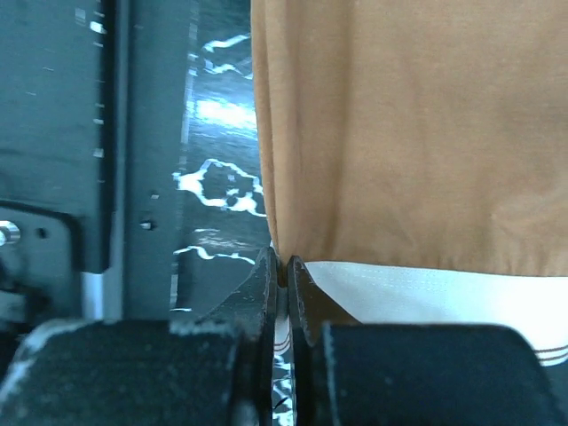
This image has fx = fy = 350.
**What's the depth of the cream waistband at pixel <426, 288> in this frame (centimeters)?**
The camera is 16.3 centimeters from the cream waistband at pixel <426, 288>.

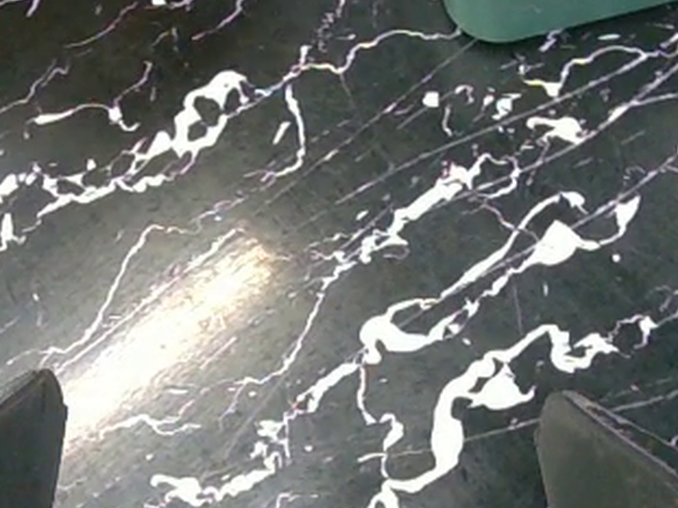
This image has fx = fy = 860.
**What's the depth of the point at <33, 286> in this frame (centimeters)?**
The camera is 36.8 centimeters from the point at <33, 286>.

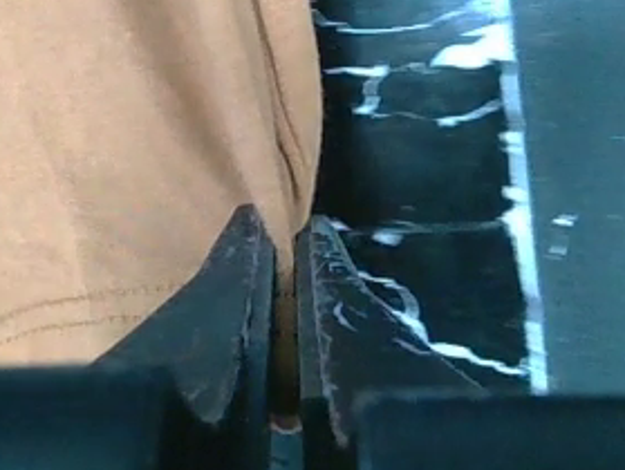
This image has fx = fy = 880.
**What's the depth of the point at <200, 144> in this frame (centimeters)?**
The camera is 16.2 centimeters from the point at <200, 144>.

